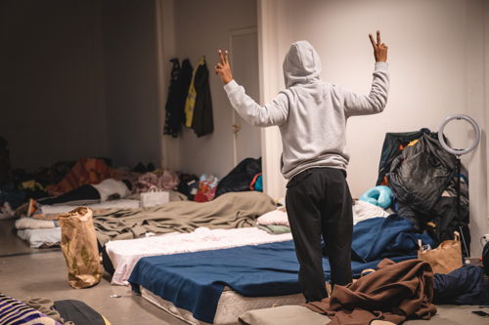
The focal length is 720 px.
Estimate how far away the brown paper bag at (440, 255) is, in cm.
460.2
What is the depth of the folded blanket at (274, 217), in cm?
615.2
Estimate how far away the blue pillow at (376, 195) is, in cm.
605.5
